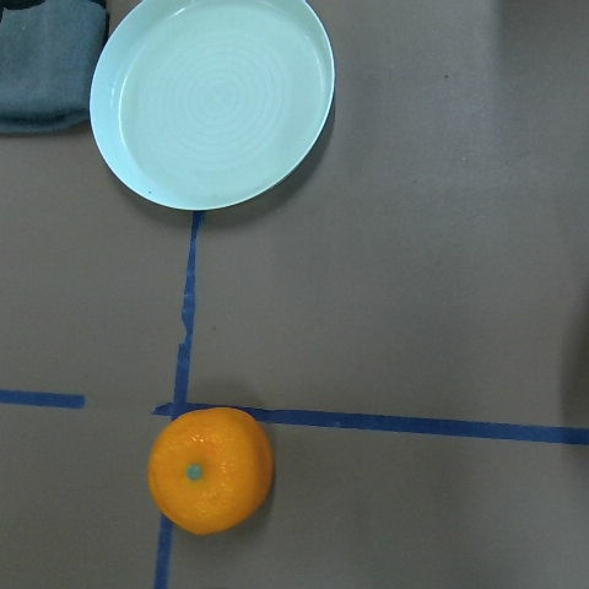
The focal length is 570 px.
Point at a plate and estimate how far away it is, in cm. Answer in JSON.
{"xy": [212, 91], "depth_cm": 42.7}
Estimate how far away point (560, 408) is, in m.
0.354
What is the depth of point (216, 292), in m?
0.403
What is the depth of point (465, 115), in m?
0.395
